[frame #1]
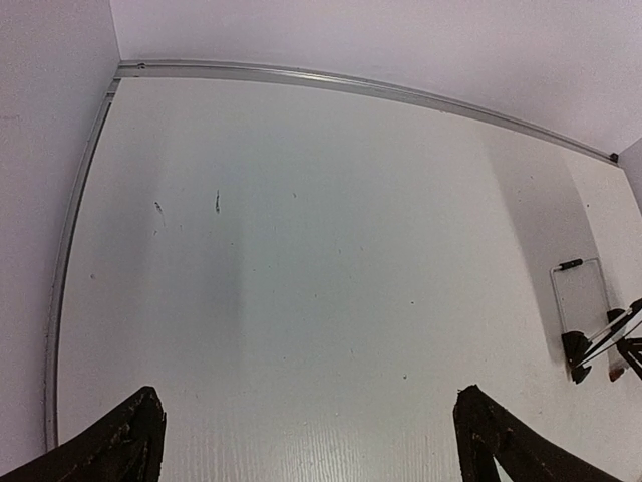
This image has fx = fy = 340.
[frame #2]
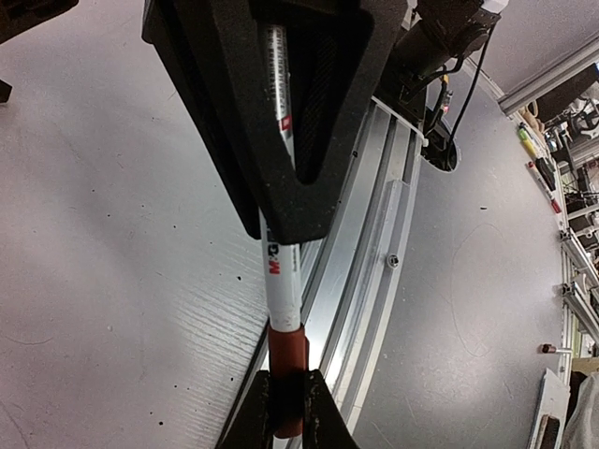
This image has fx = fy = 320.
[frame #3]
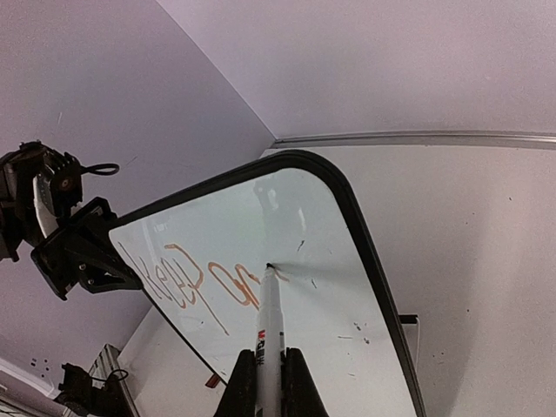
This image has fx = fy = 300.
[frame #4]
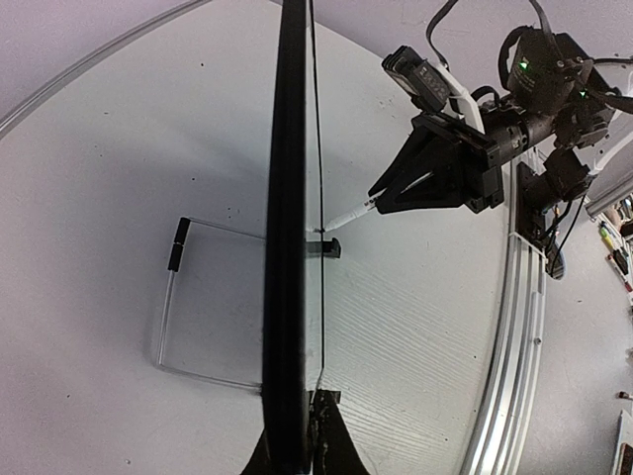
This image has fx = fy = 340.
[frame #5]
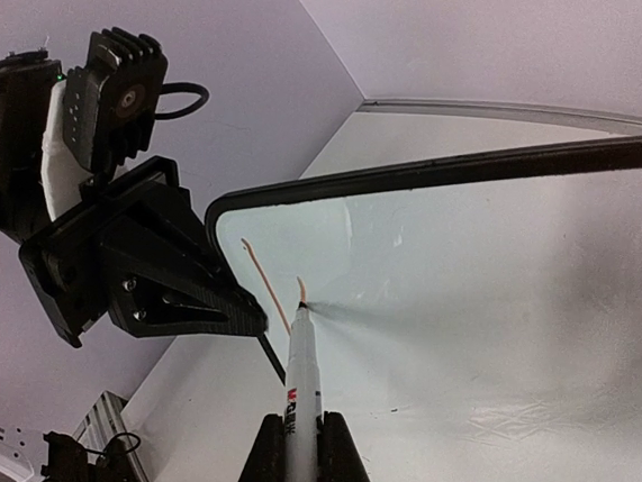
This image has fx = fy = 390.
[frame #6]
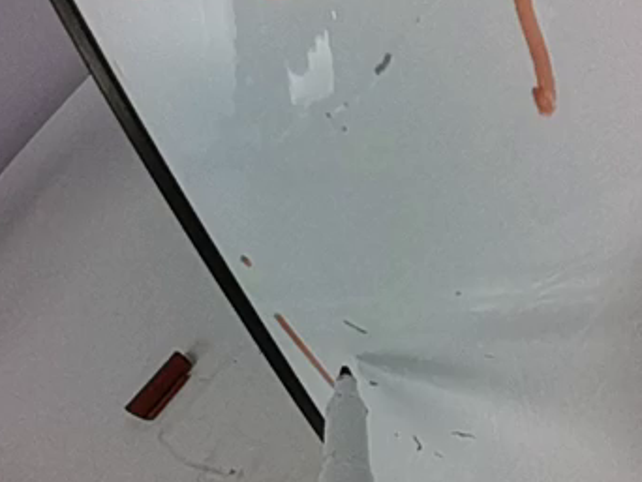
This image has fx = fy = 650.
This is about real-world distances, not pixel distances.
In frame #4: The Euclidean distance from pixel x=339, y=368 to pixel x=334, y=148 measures 28.4cm.
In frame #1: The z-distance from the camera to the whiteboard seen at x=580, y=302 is 41.3cm.
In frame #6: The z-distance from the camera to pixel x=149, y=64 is 11.5cm.
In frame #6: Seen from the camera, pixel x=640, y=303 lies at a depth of 9.9cm.
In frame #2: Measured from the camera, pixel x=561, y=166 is 106.7cm away.
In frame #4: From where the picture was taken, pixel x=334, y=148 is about 45.2cm away.
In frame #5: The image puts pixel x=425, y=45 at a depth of 55.0cm.
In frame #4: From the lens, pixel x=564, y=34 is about 19.2cm away.
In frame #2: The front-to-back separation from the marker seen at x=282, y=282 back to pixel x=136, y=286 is 10.1cm.
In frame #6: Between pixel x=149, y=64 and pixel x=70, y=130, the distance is 46.1cm.
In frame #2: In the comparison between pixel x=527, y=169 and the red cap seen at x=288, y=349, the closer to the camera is the red cap seen at x=288, y=349.
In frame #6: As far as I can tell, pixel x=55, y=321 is 40.2cm from the camera.
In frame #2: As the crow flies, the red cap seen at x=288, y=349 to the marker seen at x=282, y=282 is 2.1cm.
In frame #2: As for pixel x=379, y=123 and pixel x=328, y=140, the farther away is pixel x=379, y=123.
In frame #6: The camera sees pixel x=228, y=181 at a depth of 12.6cm.
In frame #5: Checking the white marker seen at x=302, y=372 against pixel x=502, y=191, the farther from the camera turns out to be the white marker seen at x=302, y=372.
